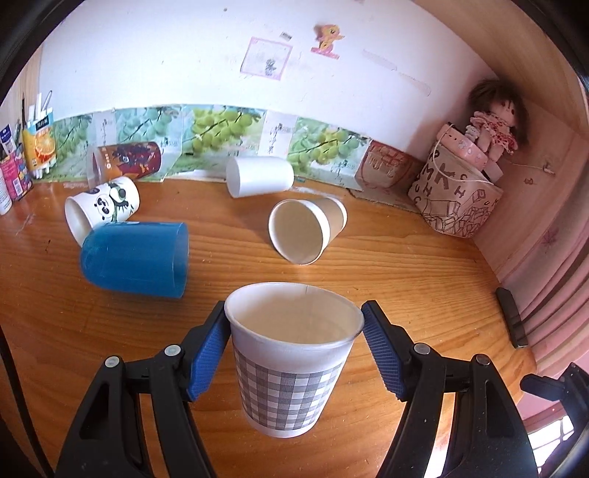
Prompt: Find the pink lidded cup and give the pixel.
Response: I can't tell, because I don't see any pink lidded cup.

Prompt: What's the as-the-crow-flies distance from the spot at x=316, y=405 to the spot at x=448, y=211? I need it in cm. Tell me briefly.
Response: Approximately 45.2 centimeters.

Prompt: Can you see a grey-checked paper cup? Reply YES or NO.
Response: YES.

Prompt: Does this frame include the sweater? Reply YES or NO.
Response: NO.

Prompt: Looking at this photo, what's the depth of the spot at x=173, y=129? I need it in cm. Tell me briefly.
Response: Around 33.6 centimeters.

